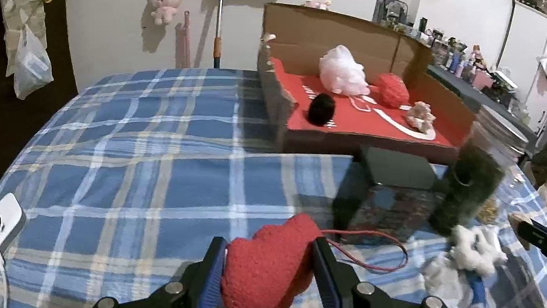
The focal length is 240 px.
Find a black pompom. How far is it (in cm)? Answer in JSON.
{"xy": [322, 110], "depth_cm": 27.6}
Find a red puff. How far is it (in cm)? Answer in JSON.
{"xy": [393, 89], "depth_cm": 36.7}
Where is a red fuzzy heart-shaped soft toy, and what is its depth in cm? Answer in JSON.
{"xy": [268, 273], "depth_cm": 10.3}
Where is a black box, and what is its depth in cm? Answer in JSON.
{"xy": [393, 193], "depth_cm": 13.8}
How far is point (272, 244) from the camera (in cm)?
11.5
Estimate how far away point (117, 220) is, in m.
0.160
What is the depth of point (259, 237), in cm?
12.0
